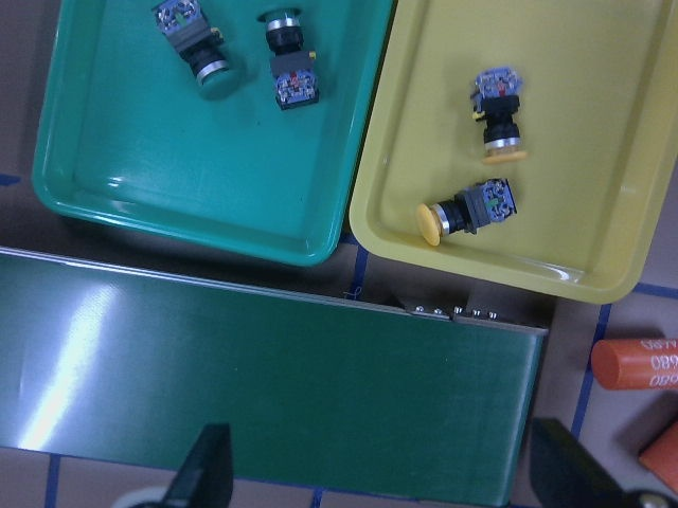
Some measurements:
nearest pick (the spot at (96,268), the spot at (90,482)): spot at (96,268)
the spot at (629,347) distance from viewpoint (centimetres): 44
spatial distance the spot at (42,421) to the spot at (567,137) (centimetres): 49
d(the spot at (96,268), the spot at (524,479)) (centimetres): 43
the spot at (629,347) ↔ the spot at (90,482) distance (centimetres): 51
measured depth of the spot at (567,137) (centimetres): 44
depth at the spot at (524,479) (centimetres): 48
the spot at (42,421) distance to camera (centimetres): 37
